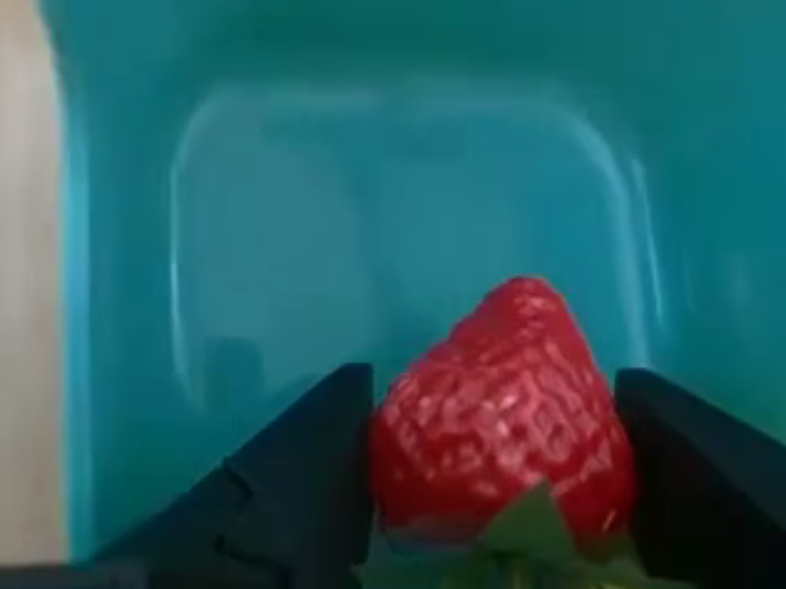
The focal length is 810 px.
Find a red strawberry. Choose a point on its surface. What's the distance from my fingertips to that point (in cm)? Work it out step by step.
Where the fingertips would meet: pixel (508, 411), depth ≈ 11.0 cm
Red strawberry: pixel (496, 423), depth ≈ 8.3 cm
Ahead = object depth - fingertip depth = 8.3 - 11.0 = -2.7 cm
Right of the fingertips ≈ -0.4 cm
Down from the fingertips ≈ -0.3 cm
Total distance = √(ahead² + right² + down²) = √((-2.7)² + (-0.4)² + (-0.3)²) = 2.7 cm
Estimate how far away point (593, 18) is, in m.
0.12
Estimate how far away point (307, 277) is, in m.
0.11
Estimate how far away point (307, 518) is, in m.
0.07
